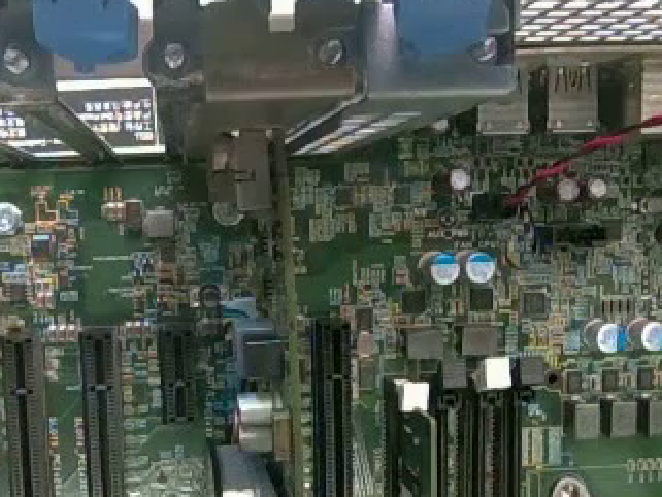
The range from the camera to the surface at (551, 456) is 0.23 m.
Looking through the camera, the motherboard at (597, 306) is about 0.23 m away.
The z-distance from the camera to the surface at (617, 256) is 0.24 m.
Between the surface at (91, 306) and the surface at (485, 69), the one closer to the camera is the surface at (485, 69).
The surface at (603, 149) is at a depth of 0.23 m.
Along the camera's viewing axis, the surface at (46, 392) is 0.21 m out.
